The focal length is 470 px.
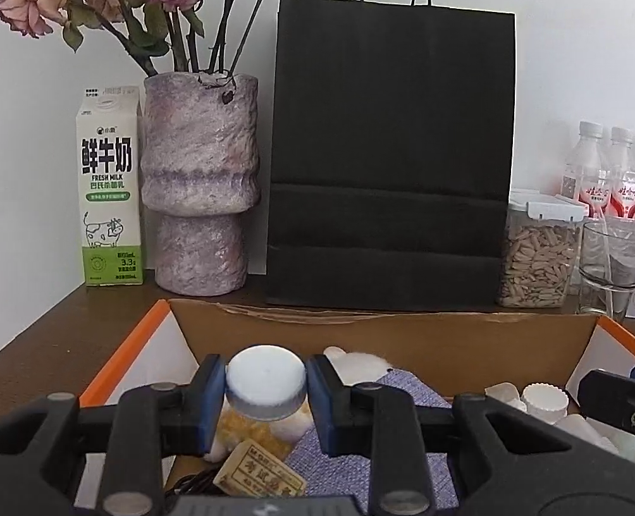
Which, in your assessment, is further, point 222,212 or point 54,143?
point 54,143

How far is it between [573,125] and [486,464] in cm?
62.4

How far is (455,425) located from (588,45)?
64.8 centimetres

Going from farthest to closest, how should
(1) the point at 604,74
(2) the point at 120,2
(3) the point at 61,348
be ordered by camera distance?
1. (1) the point at 604,74
2. (2) the point at 120,2
3. (3) the point at 61,348

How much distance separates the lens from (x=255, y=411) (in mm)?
124

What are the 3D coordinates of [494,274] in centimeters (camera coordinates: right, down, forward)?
(19.6, 1.9, 49.6)

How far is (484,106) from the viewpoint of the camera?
44.9 cm

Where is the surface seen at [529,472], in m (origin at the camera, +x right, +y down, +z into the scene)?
(0.035, 0.034, 0.065)

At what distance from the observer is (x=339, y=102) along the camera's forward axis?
0.460m

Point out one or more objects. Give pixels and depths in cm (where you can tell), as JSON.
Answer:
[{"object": "yellow tag", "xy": [265, 468], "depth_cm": 17.0}, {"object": "open cardboard box", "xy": [372, 332], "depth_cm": 31.7}, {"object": "milk carton", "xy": [110, 193], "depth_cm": 49.5}, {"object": "white cap", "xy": [265, 382], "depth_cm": 12.8}, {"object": "glass", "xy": [613, 264]}, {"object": "black paper bag", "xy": [392, 156], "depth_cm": 47.0}]

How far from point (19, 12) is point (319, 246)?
14.76 inches

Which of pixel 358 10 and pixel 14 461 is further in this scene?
pixel 358 10

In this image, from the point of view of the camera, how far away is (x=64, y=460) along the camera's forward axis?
73 mm

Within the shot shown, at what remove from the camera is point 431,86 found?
452 mm

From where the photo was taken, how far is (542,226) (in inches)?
19.30

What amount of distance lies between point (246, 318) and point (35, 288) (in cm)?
48.9

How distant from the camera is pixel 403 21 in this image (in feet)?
1.451

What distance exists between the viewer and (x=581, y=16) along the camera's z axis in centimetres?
51.8
